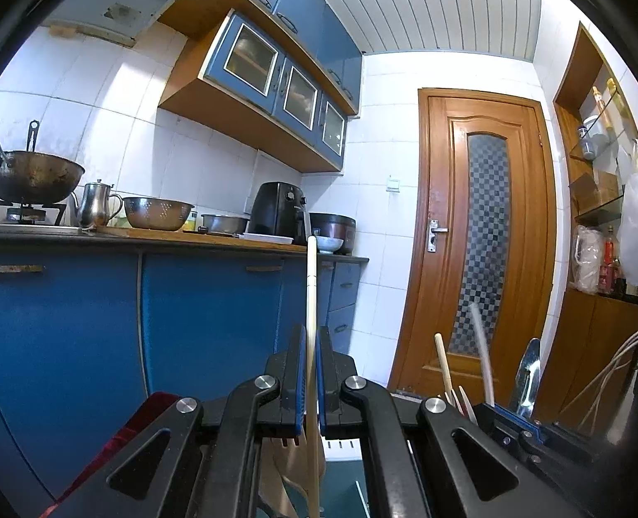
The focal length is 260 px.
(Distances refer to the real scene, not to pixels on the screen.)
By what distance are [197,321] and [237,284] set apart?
0.15 m

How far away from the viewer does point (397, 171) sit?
1.44m

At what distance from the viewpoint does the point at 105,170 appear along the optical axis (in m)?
0.63

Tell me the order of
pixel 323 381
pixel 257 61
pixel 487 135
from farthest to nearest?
pixel 487 135 → pixel 257 61 → pixel 323 381

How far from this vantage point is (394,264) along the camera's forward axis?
1.44 metres

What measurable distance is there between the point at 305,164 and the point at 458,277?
3.737ft

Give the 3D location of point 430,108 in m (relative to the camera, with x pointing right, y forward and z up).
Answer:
(0.724, 1.325, 0.981)

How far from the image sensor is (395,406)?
6.5 cm

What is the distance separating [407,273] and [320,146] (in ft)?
2.85

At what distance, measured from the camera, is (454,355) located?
124.0 centimetres

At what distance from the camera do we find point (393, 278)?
4.737 feet

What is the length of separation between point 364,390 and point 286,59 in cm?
132.4

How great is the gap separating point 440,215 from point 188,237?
1.29 meters

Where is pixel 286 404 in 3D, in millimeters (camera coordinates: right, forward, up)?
(-10, 67, -44)

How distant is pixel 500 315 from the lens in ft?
3.71

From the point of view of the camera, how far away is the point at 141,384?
15.67 inches

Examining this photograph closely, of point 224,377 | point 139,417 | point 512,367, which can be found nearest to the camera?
point 139,417

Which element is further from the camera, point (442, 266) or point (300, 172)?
point (300, 172)

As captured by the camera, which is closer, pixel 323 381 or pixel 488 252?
pixel 323 381

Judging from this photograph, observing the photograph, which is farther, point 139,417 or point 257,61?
point 257,61

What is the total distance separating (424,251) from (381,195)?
427 millimetres

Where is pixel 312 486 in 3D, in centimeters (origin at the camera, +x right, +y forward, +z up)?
(-0.3, 8.1, -10.2)

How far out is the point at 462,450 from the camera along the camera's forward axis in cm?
4.8
